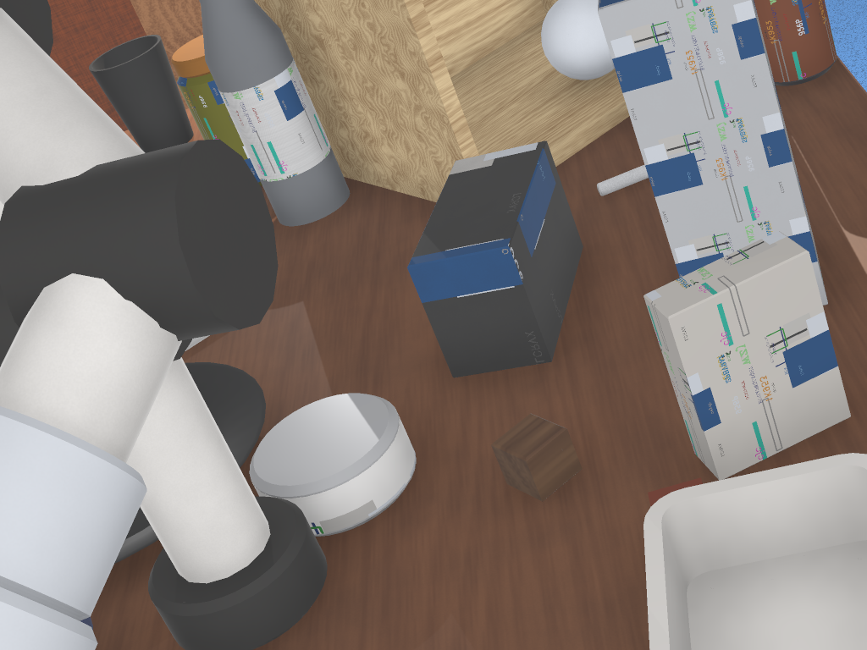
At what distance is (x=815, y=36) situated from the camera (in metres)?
0.980

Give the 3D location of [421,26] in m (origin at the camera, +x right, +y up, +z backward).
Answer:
(-0.008, 0.194, -0.932)

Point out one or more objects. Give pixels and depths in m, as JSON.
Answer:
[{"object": "can", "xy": [336, 461], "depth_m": 0.735}]

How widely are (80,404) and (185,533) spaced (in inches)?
9.23

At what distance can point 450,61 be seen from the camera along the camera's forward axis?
1.210m

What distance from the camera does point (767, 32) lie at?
0.982 m

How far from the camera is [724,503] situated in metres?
0.600

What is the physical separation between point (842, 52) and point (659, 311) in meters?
2.527

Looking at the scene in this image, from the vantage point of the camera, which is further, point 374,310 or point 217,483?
point 374,310

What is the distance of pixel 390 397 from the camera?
0.839 meters

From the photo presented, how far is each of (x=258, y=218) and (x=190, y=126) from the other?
35.11 inches

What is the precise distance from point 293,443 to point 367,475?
0.183 feet

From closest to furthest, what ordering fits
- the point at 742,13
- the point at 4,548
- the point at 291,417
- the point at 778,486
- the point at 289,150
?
the point at 4,548 < the point at 778,486 < the point at 742,13 < the point at 291,417 < the point at 289,150

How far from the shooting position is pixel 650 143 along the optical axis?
2.375 ft

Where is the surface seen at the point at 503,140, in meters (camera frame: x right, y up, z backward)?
(0.052, 0.136, -1.064)

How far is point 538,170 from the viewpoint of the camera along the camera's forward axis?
0.845 meters

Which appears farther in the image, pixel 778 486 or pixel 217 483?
pixel 217 483

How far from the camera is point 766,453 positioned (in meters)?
0.672
